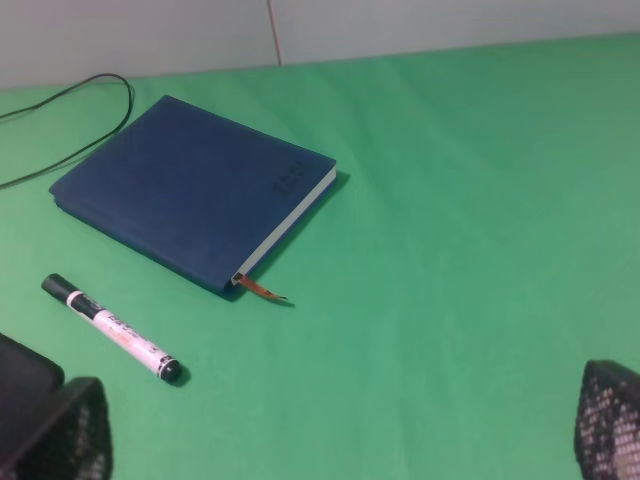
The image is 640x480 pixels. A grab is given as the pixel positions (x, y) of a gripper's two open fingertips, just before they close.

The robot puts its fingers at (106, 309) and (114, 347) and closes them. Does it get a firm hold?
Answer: No

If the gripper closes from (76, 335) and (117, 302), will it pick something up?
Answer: Yes

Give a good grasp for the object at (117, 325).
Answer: [[90, 345], [129, 310]]

